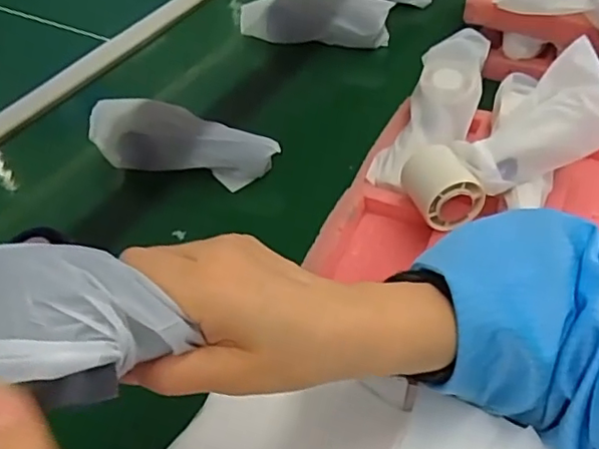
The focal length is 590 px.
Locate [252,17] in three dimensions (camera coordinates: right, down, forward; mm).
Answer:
(-61, -268, 768)

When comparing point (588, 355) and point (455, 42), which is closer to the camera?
point (588, 355)

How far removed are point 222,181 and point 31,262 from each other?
409 millimetres

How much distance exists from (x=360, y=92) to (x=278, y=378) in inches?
24.31

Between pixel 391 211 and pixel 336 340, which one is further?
pixel 391 211

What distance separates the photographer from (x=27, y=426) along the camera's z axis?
0.17 m

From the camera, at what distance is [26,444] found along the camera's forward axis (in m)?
0.17

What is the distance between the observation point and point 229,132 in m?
0.59

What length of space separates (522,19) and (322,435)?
489mm

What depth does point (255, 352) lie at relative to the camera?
10.42 inches

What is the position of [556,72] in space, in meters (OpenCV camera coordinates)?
(0.225, -0.133, 0.517)

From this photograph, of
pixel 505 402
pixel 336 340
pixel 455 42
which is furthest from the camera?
pixel 455 42

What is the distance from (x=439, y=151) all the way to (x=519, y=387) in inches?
8.98

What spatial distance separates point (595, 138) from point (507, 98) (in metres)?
0.10

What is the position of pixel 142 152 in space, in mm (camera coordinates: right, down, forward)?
(-159, -73, 601)

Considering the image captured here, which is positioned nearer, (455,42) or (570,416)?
(570,416)

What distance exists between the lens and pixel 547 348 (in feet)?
1.06

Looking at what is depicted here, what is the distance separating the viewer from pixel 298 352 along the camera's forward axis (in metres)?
0.27

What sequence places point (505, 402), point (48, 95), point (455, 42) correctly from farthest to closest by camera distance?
point (48, 95), point (455, 42), point (505, 402)

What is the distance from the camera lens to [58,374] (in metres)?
0.19

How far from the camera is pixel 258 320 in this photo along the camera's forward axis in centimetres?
26.2

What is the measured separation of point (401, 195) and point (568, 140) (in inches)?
5.67

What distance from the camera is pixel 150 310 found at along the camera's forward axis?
9.33 inches
